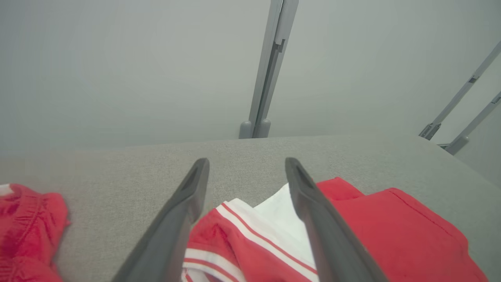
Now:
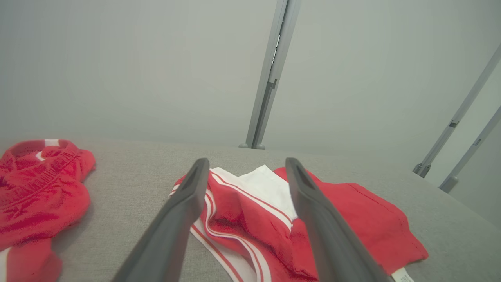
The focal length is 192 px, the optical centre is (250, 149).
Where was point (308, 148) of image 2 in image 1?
[318, 118]
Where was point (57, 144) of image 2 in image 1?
[9, 191]
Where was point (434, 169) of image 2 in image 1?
[444, 128]
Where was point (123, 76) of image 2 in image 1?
[83, 53]
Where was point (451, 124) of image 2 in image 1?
[470, 80]
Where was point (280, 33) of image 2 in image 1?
out of view
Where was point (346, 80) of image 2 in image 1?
[367, 34]
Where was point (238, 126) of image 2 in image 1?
[240, 101]
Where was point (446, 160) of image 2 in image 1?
[458, 120]
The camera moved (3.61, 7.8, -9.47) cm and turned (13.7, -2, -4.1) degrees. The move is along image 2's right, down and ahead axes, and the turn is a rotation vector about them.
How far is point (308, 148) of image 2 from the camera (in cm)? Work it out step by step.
Same point in image 1: (318, 118)
Lens distortion: small
With the camera's turn undone = (318, 118) rotated by (-13.7, 2, 4.1) degrees = (326, 169)
Parallax in y = 169 - 148 = 21 px
Pixels from centre = 169 - 149 = 20 px
Depth = (focal length * move down - pixels from centre * move ahead) / parallax = (192 * 7.8 - 20 * (-9.47)) / 21 = (1497.6 - (-189.4)) / 21 = 1687 / 21 = 80.3 cm
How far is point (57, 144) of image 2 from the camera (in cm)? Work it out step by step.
Same point in image 1: (9, 191)
Lens distortion: too large to triangulate
Estimated depth ~ 27.8 cm
